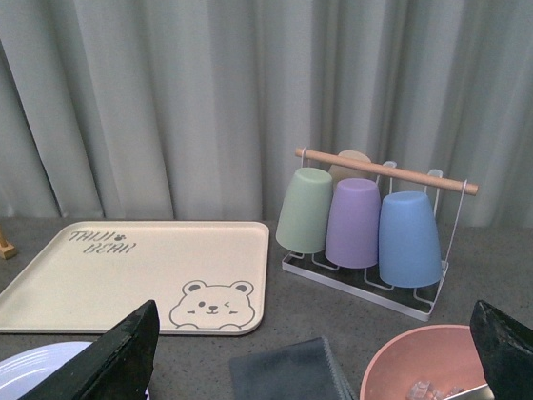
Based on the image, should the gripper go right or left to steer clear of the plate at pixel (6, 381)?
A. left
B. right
B.
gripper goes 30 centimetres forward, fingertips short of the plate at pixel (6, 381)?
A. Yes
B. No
B.
